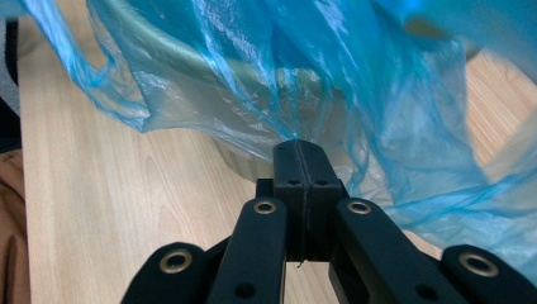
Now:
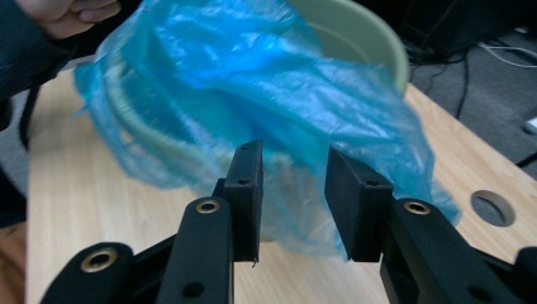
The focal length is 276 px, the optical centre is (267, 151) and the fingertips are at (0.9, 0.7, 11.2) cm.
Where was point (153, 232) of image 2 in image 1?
[158, 170]
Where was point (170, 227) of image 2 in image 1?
[177, 165]
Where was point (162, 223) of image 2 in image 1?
[169, 160]
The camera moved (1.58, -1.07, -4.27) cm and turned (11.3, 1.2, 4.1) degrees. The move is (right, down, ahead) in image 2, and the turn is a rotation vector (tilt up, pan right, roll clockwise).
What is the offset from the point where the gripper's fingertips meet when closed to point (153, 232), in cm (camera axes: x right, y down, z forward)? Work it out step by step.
Same point in image 1: (158, 170)
Lens distortion: small
With the camera's turn undone = (158, 170) rotated by (-11.3, -1.2, -4.1) degrees = (151, 235)
Parallax in y = 235 - 232 = 3 px, too small to triangulate
Depth ~ 32.3 cm
Right of the camera = (x - centre x) * depth / focal length = (153 - 267) * 32.3 / 276 = -13.3 cm
Down from the camera = (y - centre y) * depth / focal length = (232 - 151) * 32.3 / 276 = 9.5 cm
From the fingertips = (right, down, depth) - fingertips = (-13.3, 9.5, 32.3) - (0.9, 0.7, 11.2) = (-14.2, 8.8, 21.1) cm
Is that point where the fingertips would close? no
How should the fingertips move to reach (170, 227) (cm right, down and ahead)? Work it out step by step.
Same point in image 1: (177, 165)
Lens distortion: small
With the camera's turn undone = (177, 165) rotated by (-11.3, -1.2, -4.1) degrees = (171, 228)
Parallax in x = 171 - 170 = 1 px, too small to triangulate
Depth ~ 32.7 cm
Right of the camera = (x - centre x) * depth / focal length = (170 - 267) * 32.7 / 276 = -11.5 cm
Down from the camera = (y - centre y) * depth / focal length = (227 - 151) * 32.7 / 276 = 9.0 cm
From the fingertips = (right, down, depth) - fingertips = (-11.5, 9.0, 32.7) - (0.9, 0.7, 11.2) = (-12.4, 8.3, 21.5) cm
Is that point where the fingertips would close? no
